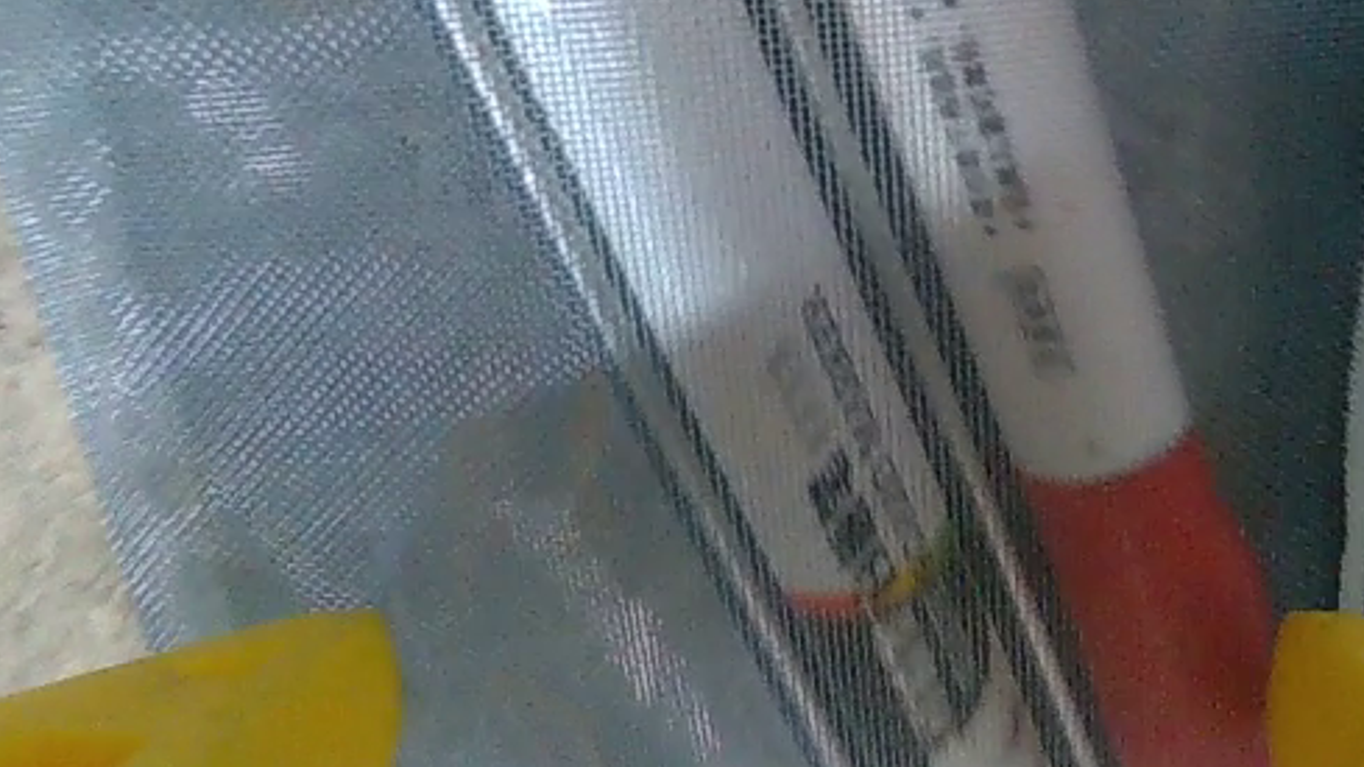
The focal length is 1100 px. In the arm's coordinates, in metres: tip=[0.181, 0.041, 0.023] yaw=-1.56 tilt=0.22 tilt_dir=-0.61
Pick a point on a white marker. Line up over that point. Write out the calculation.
White marker: pixel (693, 291)
Spot straight below the gripper: (826, 648)
Offset right in the image ≈ -0.011 m
Offset up in the image ≈ 0.033 m
Image right, in the arm's axes = (cos(yaw), sin(yaw)) = (cos(-1.56), sin(-1.56)) = (0.011, -1.000)
Image up, in the arm's axes = (-sin(yaw), cos(yaw)) = (1.000, 0.011)
Move = offset right × image right + offset up × image up = -0.011 × (0.011, -1.000) + 0.033 × (1.000, 0.011) = (0.033, 0.011) m
Target = tip + move = (0.181, 0.041) + (0.033, 0.011) = (0.214, 0.052) m
Length of the move = √(0.033² + 0.011²) = 0.035 m
Already lined up (within 0.02 m)? 0.035 ≥ 0.02, so no
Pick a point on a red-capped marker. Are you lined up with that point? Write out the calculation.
Red-capped marker: pixel (1153, 626)
Spot straight below the gripper: (826, 648)
Offset right in the image ≈ 0.028 m
Offset up in the image ≈ 0.003 m
Image right, in the arm's axes = (cos(yaw), sin(yaw)) = (cos(-1.56), sin(-1.56)) = (0.011, -1.000)
Image up, in the arm's axes = (-sin(yaw), cos(yaw)) = (1.000, 0.011)
Move = offset right × image right + offset up × image up = 0.028 × (0.011, -1.000) + 0.003 × (1.000, 0.011) = (0.003, -0.028) m
Target = tip + move = (0.181, 0.041) + (0.003, -0.028) = (0.184, 0.013) m
Length of the move = √(0.003² + (-0.028)²) = 0.028 m
Lined up (within 0.02 m)? 0.028 ≥ 0.02, so no
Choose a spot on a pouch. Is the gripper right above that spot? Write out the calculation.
Pouch: pixel (246, 235)
Spot straight below the gripper: (826, 648)
Offset right in the image ≈ -0.047 m
Offset up in the image ≈ 0.038 m
Image right, in the arm's axes = (cos(yaw), sin(yaw)) = (cos(-1.56), sin(-1.56)) = (0.011, -1.000)
Image up, in the arm's axes = (-sin(yaw), cos(yaw)) = (1.000, 0.011)
Move = offset right × image right + offset up × image up = -0.047 × (0.011, -1.000) + 0.038 × (1.000, 0.011) = (0.037, 0.047) m
Target = tip + move = (0.181, 0.041) + (0.037, 0.047) = (0.218, 0.088) m
Length of the move = √(0.037² + 0.047²) = 0.060 m
Lined up (within 0.02 m)? 0.060 ≥ 0.02, so no
